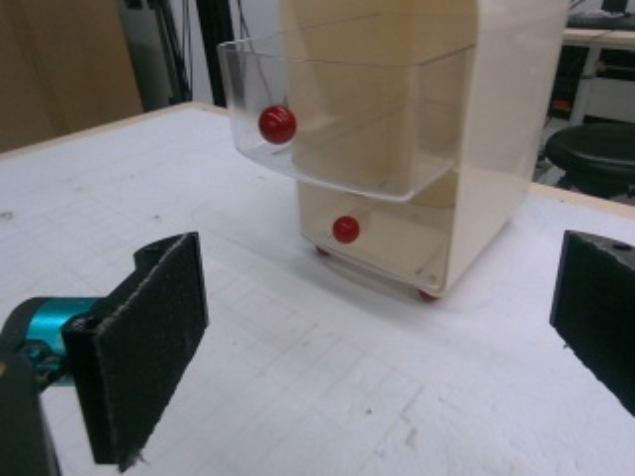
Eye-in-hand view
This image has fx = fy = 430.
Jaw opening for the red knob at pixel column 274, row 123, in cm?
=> Approx. 1.9 cm.
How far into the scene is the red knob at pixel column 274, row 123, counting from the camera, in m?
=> Approx. 0.217 m.
